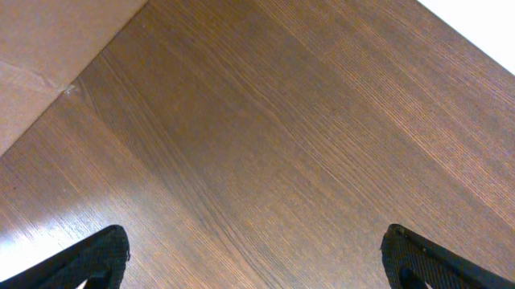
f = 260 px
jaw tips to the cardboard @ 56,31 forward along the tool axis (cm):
28.9
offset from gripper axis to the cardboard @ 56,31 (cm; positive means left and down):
(25.8, -5.7)
